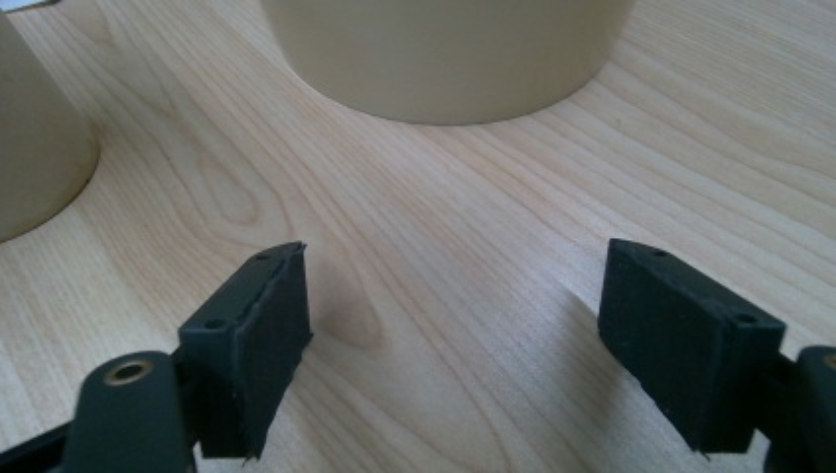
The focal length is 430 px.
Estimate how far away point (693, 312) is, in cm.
6.5
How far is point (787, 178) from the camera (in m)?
0.126
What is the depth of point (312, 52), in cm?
13.0
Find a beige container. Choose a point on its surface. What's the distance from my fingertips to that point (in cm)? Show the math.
Where the fingertips would meet: pixel (451, 261), depth ≈ 11.2 cm
Beige container: pixel (424, 62), depth ≈ 11.8 cm
Forward = object depth - fingertip depth = 11.8 - 11.2 = 0.6 cm
Right of the fingertips ≈ -0.7 cm
Down from the fingertips ≈ -5.5 cm
Straight-line distance = √(forward² + right² + down²) = √(0.6² + (-0.7)² + (-5.5)²) = 5.6 cm
